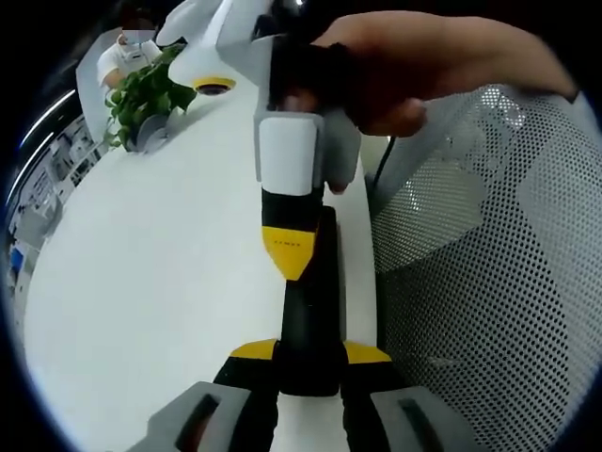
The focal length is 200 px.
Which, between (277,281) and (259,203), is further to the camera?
(259,203)

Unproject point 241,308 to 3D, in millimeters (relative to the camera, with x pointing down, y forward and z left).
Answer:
(52, 139, 53)

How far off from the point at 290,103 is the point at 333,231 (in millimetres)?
114

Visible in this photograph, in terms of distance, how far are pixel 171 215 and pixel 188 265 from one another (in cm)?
8.2

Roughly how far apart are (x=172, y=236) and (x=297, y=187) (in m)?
0.180

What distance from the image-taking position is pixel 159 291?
0.143m

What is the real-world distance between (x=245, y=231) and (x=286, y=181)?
0.122 meters

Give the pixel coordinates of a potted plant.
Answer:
(143, 99)

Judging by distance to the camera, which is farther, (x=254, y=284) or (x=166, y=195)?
(x=166, y=195)

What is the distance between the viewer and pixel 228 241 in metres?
0.172

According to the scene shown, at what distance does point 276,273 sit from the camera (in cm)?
15.4

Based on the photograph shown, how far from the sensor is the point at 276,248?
0.098 meters

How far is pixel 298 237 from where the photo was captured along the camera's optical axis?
0.091 m

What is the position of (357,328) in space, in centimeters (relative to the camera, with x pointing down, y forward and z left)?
(6.2, 12.7, -3.3)

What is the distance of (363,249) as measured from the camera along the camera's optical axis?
0.163m

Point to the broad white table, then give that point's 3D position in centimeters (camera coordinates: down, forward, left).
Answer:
(150, 282), at (4.3, 14.7, 15.9)

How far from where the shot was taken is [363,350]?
87 mm

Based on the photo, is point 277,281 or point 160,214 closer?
point 277,281

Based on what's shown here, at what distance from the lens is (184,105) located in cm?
41.0
